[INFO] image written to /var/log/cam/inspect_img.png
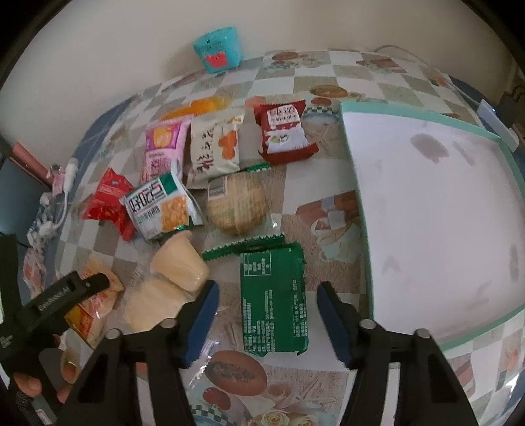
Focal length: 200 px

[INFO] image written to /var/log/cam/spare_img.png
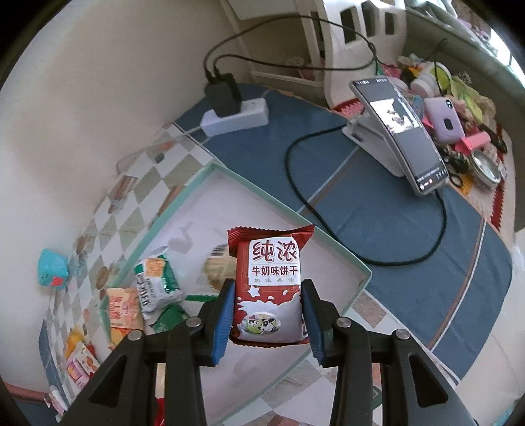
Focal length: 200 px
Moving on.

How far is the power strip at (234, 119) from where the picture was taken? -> 28.7 cm
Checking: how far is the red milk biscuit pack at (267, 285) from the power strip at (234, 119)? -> 28.1 cm
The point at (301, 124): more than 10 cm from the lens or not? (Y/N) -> Y
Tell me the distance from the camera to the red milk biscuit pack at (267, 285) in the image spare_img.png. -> 11.1 cm
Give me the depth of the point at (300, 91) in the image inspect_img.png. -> 22.9 cm
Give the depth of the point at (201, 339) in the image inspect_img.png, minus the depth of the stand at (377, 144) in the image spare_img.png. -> -14.9 cm
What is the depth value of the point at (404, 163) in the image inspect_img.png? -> 15.8 cm
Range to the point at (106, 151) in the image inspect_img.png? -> 30.3 cm
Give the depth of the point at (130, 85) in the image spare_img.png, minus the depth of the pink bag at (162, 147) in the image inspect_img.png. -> 8.5 cm
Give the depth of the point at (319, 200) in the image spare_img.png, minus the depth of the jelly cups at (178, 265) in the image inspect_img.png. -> 8.2 cm
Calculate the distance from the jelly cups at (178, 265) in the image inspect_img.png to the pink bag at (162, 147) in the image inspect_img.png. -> 12.7 cm
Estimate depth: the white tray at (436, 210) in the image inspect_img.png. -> 13.6 cm
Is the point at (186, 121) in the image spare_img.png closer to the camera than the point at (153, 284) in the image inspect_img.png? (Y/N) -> N
